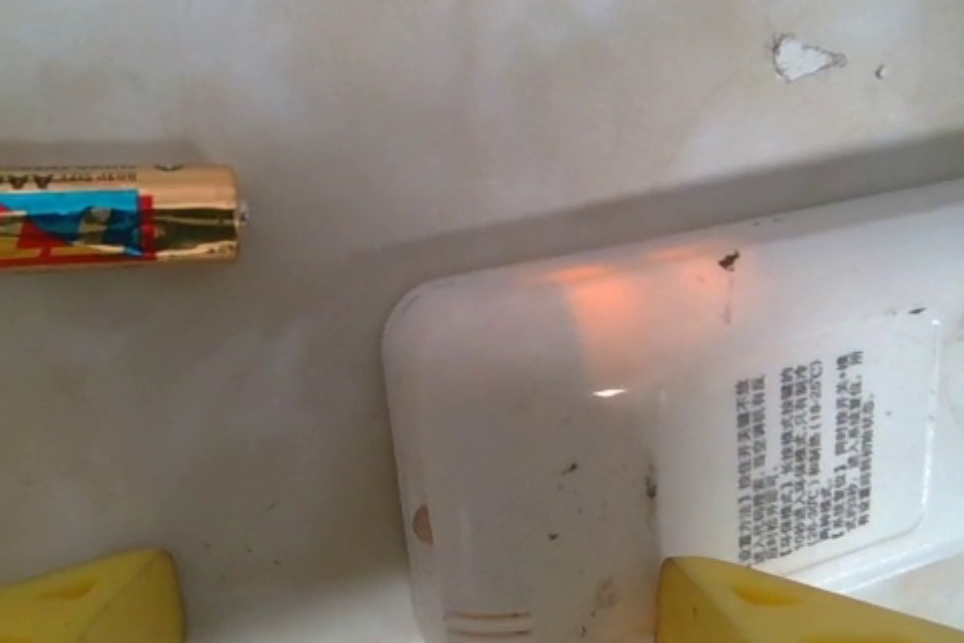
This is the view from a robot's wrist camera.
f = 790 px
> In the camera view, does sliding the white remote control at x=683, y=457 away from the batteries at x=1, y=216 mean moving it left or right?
right
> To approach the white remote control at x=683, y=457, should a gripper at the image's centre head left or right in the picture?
right
